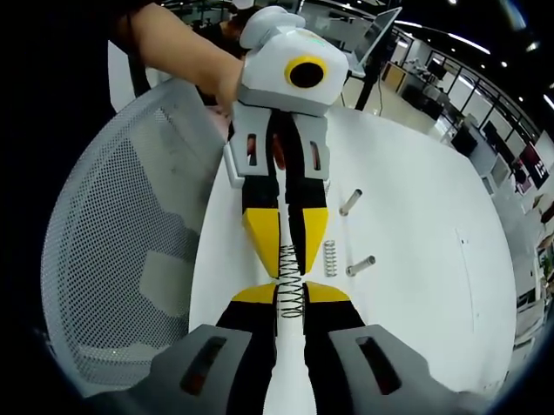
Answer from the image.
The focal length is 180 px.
How far away does the spot at pixel (196, 216) sit from the point where this was shot? 277 millimeters
Work out whether the spot at pixel (317, 233) or the spot at pixel (338, 243) is the more distant one. the spot at pixel (338, 243)
Depth reading at the spot at pixel (239, 137)? 123 millimeters
Find the distance between the spot at pixel (416, 88) and the camera. 2726 millimeters
Is the separation between the spot at pixel (184, 209) and the camera under 400 millimeters? yes
Can you measure the spot at pixel (239, 137) to the spot at pixel (196, 216)? 195 millimeters
Please give distance of the spot at pixel (416, 88) from the spot at pixel (184, 209). 5089 millimeters
what depth is the spot at pixel (329, 256) at 249 millimeters
